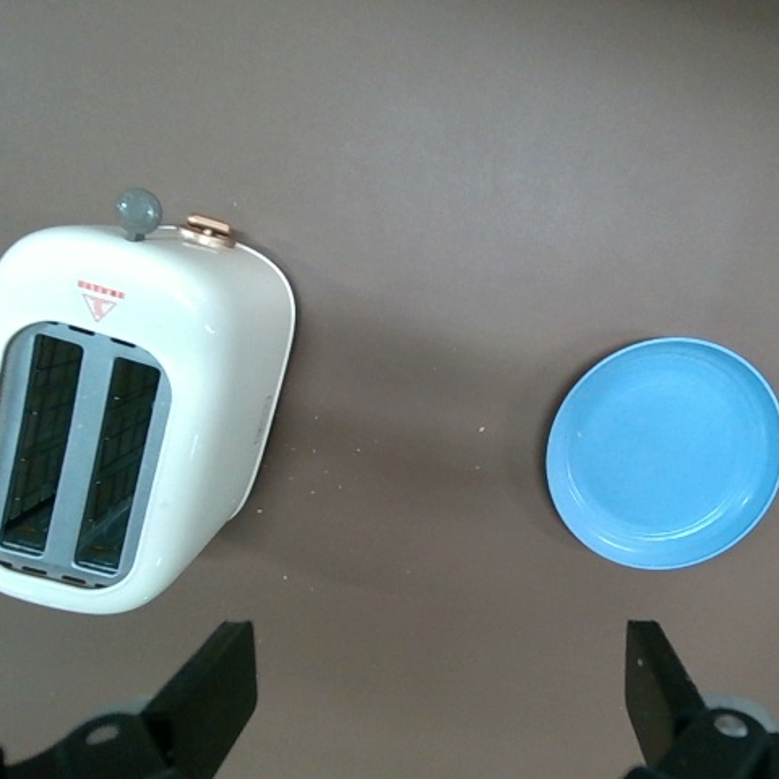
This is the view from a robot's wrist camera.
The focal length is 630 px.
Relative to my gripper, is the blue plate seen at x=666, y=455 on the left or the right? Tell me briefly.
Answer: Right for the blue plate seen at x=666, y=455.
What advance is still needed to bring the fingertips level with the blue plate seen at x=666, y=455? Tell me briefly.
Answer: Estimated 0.366 metres.
